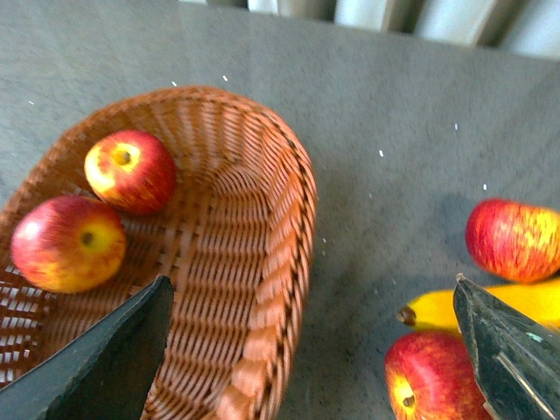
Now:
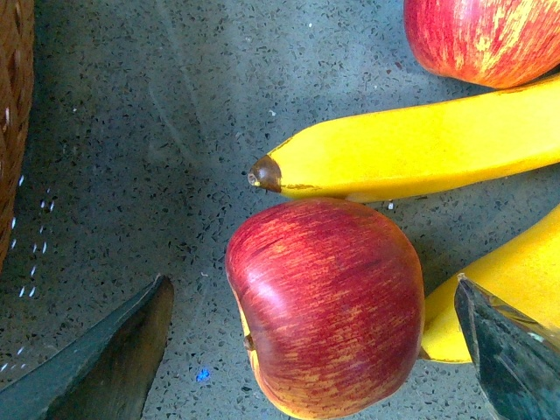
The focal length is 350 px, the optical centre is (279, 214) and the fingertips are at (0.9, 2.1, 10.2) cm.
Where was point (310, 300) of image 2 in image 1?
[447, 373]
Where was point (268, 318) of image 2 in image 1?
[427, 381]
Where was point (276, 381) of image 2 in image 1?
[432, 413]
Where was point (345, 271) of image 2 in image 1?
[461, 362]
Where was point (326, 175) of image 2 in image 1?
[438, 318]
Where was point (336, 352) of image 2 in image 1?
[462, 398]
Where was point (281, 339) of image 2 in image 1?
[435, 390]
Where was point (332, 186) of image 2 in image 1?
[441, 324]
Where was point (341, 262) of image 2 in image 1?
[459, 357]
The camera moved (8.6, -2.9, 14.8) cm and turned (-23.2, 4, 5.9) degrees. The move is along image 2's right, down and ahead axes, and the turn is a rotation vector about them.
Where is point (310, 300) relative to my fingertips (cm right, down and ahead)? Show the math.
In image 1: (447, 373)
Lens distortion: small
With the camera's turn undone = (447, 373) rotated by (23.2, -4, -5.9) degrees = (413, 205)
Disparity in x = 413 - 310 = 103 px
Pixels from centre = 413 - 279 = 134 px
Depth = (focal length · move right - pixels from centre · move ahead) / disparity = (350 · 8.6 - 134 · 14.8) / 103 = (3010 - 1983.2) / 103 = 1026.8 / 103 = 10.0 cm
Right of the camera = (x - centre x) · depth / focal length = (310 - 279) · 10.0 / 350 = 0.9 cm
Down from the camera = (y - centre y) · depth / focal length = (300 - 214) · 10.0 / 350 = 2.5 cm
From the fingertips = (right, down, depth) - fingertips = (0.9, 2.5, 10.0) - (0.9, 2.1, 10.2) = (0.0, 0.4, -0.2) cm
Would closing now pinch that exact spot? yes
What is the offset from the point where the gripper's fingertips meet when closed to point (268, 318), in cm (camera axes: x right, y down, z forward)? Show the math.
In image 1: (427, 381)
Lens distortion: small
With the camera's turn undone = (427, 381) rotated by (23.2, -4, -5.9) degrees = (395, 214)
Disparity in x = 395 - 268 = 127 px
Pixels from centre = 395 - 279 = 116 px
Depth = (focal length · move right - pixels from centre · move ahead) / disparity = (350 · 8.6 - 116 · 14.8) / 127 = (3010 - 1716.8) / 127 = 1293.2 / 127 = 10.2 cm
Right of the camera = (x - centre x) · depth / focal length = (268 - 279) · 10.2 / 350 = -0.3 cm
Down from the camera = (y - centre y) · depth / focal length = (318 - 214) · 10.2 / 350 = 3.0 cm
From the fingertips = (right, down, depth) - fingertips = (-0.3, 3.0, 10.2) - (0.9, 2.1, 10.2) = (-1.2, 0.9, 0.0) cm
Would closing now pinch that exact spot? yes
